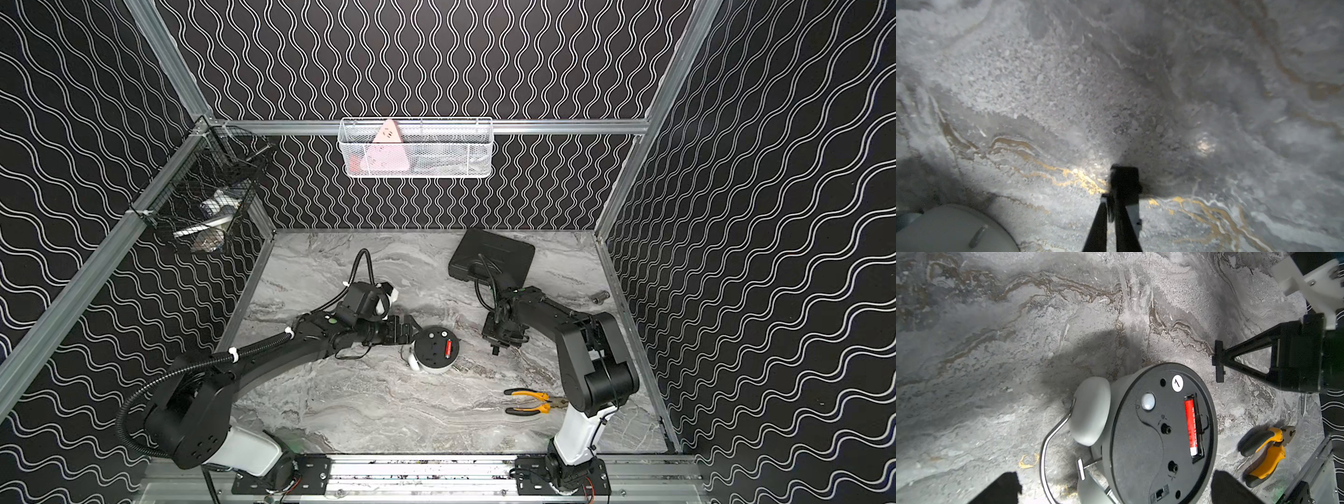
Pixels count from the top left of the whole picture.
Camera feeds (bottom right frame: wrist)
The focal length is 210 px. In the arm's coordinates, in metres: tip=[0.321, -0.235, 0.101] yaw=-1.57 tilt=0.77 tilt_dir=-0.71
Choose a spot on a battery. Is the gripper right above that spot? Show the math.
Battery: pixel (1191, 428)
Going straight down, the gripper lands at: (1059, 441)
Error right in the picture ≈ 0.102 m
Error up in the picture ≈ 0.008 m
Picture right, in the arm's axes = (cos(yaw), sin(yaw)) = (cos(-1.57), sin(-1.57)) = (0.001, -1.000)
Picture up, in the arm's axes = (-sin(yaw), cos(yaw)) = (1.000, 0.001)
Move = error right × picture right + error up × picture up = 0.102 × (0.001, -1.000) + 0.008 × (1.000, 0.001) = (0.008, -0.102) m
Goal = tip + move = (0.321, -0.235) + (0.008, -0.102) = (0.329, -0.337) m
Distance to move = √(0.008² + (-0.102)²) = 0.102 m
Lined up (within 0.02 m)? 0.102 ≥ 0.02, so no
